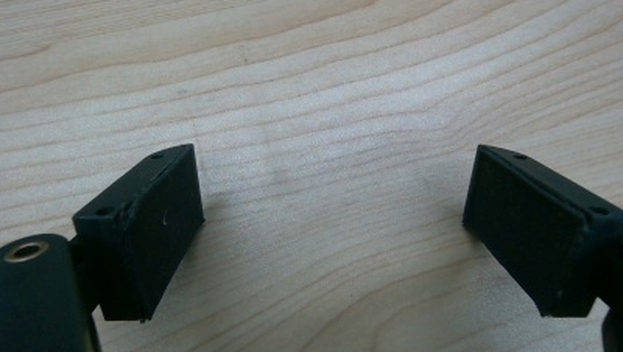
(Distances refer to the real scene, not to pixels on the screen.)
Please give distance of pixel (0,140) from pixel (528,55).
7.5in

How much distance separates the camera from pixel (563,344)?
3.6in

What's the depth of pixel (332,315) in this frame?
3.7in

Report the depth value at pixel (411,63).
5.0in

